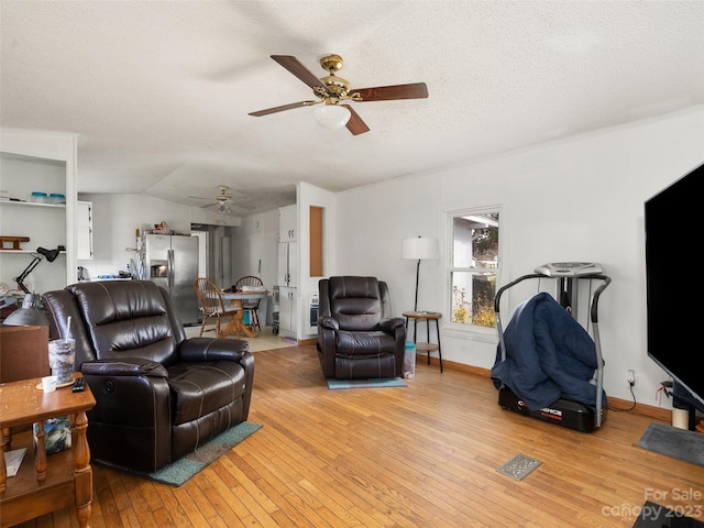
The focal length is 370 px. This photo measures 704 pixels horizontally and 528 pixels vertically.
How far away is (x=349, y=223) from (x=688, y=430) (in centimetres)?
444

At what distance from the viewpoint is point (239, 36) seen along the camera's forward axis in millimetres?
1994

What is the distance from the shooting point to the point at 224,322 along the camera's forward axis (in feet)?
24.7

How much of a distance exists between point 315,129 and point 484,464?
116 inches

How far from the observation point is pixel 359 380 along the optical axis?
382 centimetres

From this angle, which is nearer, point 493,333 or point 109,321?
point 109,321

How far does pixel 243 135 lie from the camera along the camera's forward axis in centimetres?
362

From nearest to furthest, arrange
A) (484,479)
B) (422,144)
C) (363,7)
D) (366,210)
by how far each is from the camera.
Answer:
(363,7)
(484,479)
(422,144)
(366,210)

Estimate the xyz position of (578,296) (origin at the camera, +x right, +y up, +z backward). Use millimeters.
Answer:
(2036, -292, -3342)

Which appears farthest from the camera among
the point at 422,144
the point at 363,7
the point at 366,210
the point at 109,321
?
the point at 366,210

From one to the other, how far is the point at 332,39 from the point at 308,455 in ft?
8.09

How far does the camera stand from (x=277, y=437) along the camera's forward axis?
260cm

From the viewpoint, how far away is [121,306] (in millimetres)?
2609

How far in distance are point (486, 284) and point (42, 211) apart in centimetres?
471

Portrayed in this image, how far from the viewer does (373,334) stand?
383 centimetres

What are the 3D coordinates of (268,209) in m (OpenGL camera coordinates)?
(-1.70, 1.11, -7.58)

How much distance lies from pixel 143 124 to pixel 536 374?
156 inches

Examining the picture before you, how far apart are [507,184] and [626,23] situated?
6.91ft

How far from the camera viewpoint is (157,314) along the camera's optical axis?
113 inches

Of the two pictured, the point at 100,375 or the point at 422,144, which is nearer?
the point at 100,375

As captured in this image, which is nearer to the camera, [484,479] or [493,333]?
[484,479]

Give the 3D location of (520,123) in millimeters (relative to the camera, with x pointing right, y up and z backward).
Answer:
(1415, 1175, -3109)

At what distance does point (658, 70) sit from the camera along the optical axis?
2.24 metres
